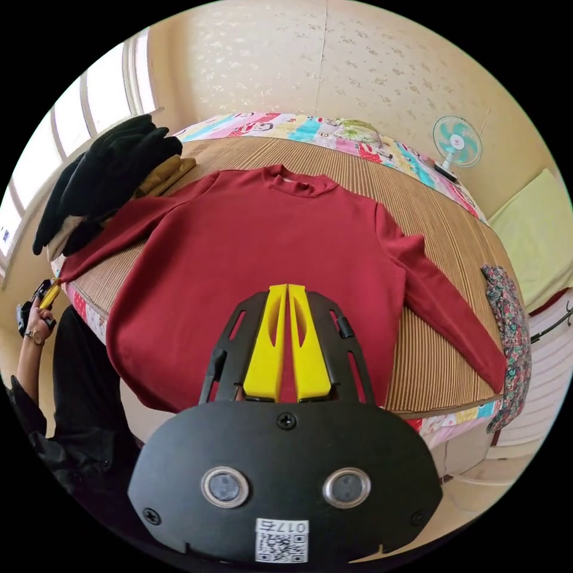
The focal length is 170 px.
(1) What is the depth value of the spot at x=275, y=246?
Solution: 274 mm
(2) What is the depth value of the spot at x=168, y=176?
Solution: 348 mm
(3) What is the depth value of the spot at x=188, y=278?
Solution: 232 mm
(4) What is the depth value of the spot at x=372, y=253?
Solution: 281 mm
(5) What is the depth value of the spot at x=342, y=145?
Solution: 574 mm
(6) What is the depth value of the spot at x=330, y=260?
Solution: 272 mm
